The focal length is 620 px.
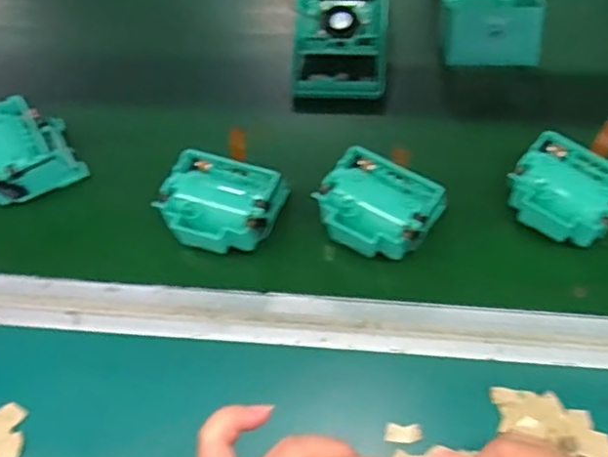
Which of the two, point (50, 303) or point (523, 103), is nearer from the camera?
point (50, 303)

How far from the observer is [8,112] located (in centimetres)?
49.7

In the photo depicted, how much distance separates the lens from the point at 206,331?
415 mm

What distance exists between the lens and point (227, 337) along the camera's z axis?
0.414 meters

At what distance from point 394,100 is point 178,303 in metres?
0.255

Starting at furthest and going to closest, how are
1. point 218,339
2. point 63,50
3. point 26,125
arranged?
point 63,50, point 26,125, point 218,339

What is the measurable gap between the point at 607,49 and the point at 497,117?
135mm

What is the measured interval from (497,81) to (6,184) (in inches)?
16.16

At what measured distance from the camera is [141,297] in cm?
43.4

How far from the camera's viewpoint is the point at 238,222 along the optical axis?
0.427 m

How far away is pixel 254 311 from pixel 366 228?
0.315 ft

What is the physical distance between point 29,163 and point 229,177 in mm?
150

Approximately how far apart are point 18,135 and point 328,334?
0.918 ft

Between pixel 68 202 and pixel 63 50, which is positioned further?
pixel 63 50

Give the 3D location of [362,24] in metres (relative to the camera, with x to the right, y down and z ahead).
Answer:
(0.053, -0.183, 0.560)

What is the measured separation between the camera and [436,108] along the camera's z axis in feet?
1.736

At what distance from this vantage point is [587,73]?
54.3 centimetres

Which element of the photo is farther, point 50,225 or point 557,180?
point 50,225

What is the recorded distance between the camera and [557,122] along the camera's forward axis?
51.1 centimetres

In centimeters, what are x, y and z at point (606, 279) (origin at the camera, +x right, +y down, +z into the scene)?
(21.4, 3.6, 43.0)

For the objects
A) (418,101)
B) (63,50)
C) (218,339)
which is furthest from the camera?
(63,50)

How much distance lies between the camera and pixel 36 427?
389mm

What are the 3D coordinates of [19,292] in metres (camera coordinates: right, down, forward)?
(-0.202, 0.045, 0.444)
